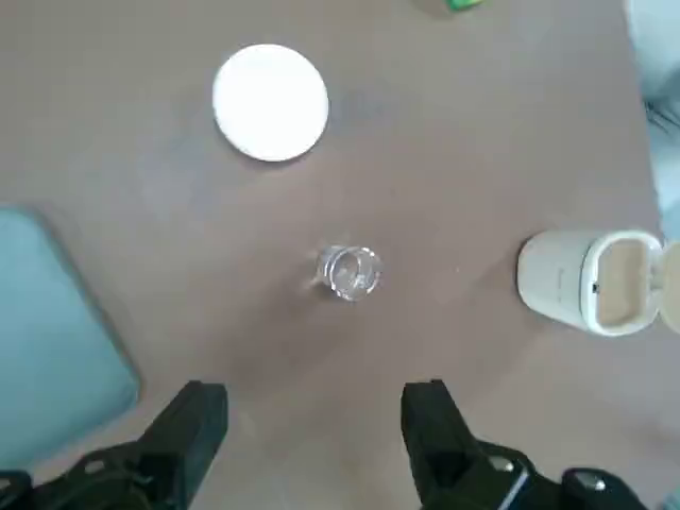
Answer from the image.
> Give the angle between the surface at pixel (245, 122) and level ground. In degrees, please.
21 deg
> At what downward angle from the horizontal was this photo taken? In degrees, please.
71 deg
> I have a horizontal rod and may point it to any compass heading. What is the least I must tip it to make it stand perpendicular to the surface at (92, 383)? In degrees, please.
89 deg
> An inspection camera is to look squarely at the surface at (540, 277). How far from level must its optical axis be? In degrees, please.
4 deg
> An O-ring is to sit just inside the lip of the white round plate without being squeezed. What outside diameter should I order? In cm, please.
11 cm
